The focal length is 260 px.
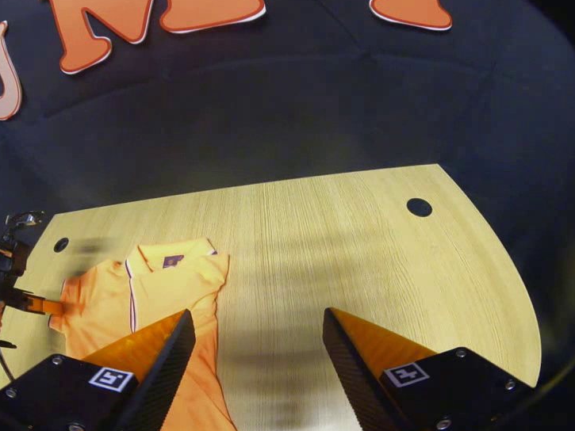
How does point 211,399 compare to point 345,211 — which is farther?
point 345,211

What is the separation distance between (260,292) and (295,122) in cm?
33.4

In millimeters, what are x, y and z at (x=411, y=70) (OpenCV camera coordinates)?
(229, -281, 335)

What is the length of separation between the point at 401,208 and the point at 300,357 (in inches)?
13.83

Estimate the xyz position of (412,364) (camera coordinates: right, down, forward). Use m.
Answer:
(0.052, 0.065, 0.074)

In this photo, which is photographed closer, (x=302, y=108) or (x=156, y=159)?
(x=302, y=108)

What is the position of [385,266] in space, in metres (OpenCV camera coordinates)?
(0.156, 0.090, 0.371)

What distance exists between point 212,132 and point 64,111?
32.8 cm

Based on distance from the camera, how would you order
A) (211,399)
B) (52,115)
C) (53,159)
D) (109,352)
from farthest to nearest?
1. (53,159)
2. (52,115)
3. (211,399)
4. (109,352)

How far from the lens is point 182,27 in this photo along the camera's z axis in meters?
0.248

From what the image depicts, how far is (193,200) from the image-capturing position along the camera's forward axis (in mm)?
544

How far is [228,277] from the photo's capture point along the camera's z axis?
38.5cm

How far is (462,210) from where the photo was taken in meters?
0.438

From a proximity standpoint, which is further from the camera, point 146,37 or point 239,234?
point 239,234

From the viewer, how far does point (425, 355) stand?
8.5 centimetres

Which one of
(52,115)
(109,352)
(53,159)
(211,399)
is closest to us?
(109,352)

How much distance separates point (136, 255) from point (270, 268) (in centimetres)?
25.6

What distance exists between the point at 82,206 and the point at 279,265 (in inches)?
23.68

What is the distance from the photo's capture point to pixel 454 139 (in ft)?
1.534

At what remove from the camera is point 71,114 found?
32.7 cm

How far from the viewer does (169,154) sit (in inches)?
18.16

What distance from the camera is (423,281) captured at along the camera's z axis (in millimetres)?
340

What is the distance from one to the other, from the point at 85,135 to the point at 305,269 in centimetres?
52.8
